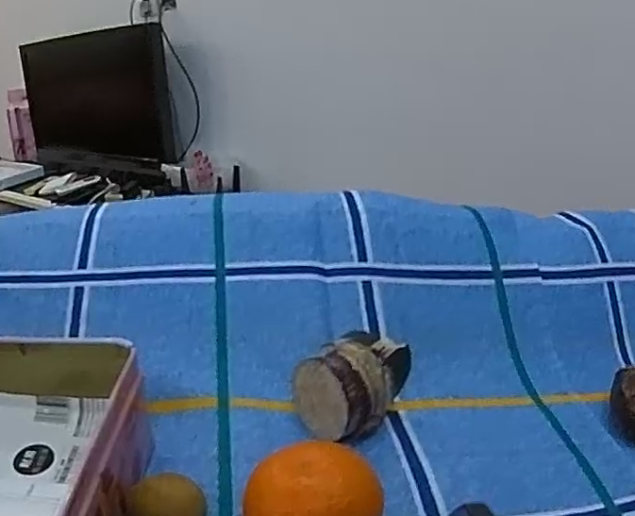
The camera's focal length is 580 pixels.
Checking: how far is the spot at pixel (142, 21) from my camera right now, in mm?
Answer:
Approximately 1687 mm
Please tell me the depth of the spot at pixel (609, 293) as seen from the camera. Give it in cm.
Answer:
Approximately 31.7 cm
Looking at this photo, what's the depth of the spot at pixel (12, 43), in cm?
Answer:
Approximately 218.5 cm
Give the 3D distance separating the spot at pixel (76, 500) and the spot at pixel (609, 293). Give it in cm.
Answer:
Approximately 30.5 cm
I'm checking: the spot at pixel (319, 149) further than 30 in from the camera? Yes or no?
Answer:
Yes
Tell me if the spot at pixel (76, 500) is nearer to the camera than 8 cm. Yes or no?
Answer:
No
